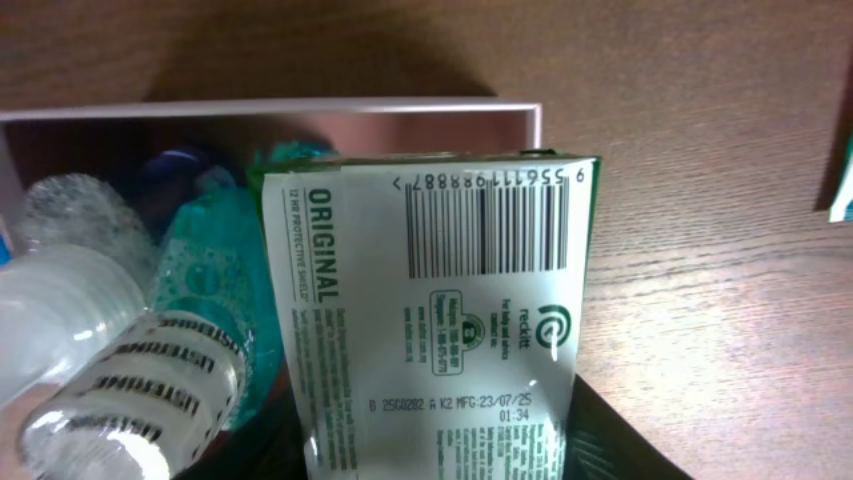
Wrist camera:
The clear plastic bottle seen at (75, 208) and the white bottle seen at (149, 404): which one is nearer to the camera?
white bottle
